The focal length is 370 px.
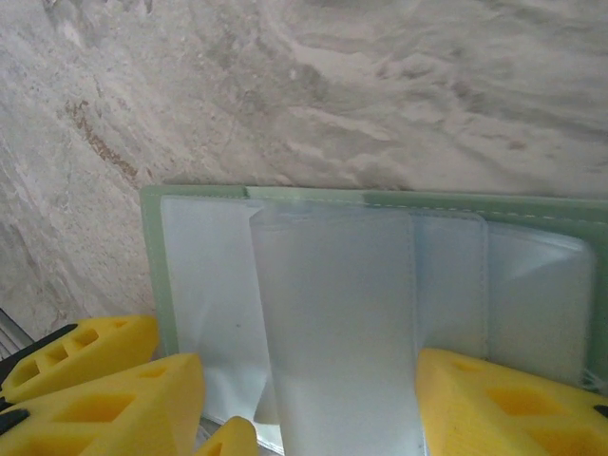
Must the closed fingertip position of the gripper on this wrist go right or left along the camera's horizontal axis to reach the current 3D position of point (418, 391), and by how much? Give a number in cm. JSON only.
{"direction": "right", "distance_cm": 2.7}

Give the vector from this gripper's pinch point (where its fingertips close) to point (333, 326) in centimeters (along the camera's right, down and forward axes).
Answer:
(0.7, -0.8, 0.9)

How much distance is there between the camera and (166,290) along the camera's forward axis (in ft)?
0.540

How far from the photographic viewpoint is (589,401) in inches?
2.54

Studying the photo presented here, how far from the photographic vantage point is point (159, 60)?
0.455ft

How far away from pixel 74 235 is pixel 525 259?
0.249 m

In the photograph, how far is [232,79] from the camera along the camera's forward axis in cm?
11.8

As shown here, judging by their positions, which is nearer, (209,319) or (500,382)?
(500,382)

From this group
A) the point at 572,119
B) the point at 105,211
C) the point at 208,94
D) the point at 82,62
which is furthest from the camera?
the point at 105,211

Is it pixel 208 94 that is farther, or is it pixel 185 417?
pixel 208 94

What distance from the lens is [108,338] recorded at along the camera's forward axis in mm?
165

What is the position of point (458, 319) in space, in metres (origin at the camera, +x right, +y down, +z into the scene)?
(0.036, 0.021, 0.086)

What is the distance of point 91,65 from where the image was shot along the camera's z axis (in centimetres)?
17.1

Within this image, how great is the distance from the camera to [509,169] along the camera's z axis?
7.6 cm

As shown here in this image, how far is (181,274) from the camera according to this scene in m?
0.153

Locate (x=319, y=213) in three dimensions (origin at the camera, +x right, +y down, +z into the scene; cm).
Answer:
(0.4, -0.4, 10.1)

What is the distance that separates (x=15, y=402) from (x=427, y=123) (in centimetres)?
17.8

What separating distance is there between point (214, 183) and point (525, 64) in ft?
0.332

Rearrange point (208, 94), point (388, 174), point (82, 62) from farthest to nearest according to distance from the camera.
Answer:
point (82, 62) > point (208, 94) > point (388, 174)

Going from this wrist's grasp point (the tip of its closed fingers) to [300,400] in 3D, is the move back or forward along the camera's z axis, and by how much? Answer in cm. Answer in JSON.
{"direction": "forward", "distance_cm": 2.0}

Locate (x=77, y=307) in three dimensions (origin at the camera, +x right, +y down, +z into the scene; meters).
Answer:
(-0.163, 0.056, 0.263)

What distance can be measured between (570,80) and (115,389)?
0.104 meters

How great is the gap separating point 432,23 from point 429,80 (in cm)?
1.1

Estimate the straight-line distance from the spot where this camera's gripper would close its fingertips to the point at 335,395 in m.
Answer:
0.020

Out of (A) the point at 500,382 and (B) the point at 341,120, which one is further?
(B) the point at 341,120

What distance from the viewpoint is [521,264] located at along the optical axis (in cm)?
7.6
